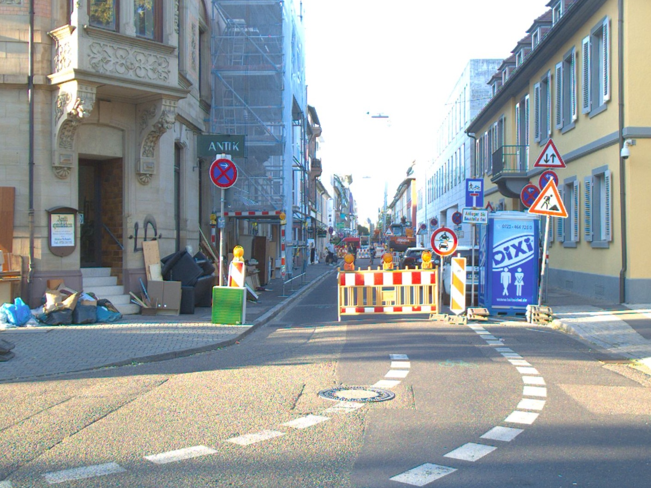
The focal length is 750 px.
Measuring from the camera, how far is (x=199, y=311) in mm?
17276

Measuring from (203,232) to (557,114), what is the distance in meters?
12.2

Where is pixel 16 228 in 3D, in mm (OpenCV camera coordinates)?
(-6093, -281, 14955)

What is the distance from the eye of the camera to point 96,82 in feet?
48.1

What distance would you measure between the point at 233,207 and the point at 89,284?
38.5ft

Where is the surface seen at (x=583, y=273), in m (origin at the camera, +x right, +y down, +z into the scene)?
(7.69, 0.83, 22.11)

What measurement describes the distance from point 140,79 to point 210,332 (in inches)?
216

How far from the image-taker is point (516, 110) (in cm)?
3231

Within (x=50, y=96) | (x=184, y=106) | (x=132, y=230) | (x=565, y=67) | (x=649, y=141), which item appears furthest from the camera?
(x=565, y=67)

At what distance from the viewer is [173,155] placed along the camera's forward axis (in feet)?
59.5

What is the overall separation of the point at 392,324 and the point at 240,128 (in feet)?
31.6

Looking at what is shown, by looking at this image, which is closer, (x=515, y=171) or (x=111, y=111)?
(x=111, y=111)

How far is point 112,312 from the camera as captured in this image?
14.7 meters

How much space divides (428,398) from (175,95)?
10.5 m

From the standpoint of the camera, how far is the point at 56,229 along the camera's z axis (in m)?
15.2

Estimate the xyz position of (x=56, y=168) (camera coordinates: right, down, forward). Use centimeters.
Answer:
(-539, -144, 1517)

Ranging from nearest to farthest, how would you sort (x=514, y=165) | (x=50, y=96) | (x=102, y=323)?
(x=102, y=323) → (x=50, y=96) → (x=514, y=165)

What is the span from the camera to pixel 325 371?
29.7ft

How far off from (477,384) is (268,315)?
29.2 feet

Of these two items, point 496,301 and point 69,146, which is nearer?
point 69,146

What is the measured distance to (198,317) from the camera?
51.7 feet

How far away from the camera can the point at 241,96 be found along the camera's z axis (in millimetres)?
22188

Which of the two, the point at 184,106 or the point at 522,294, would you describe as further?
the point at 184,106
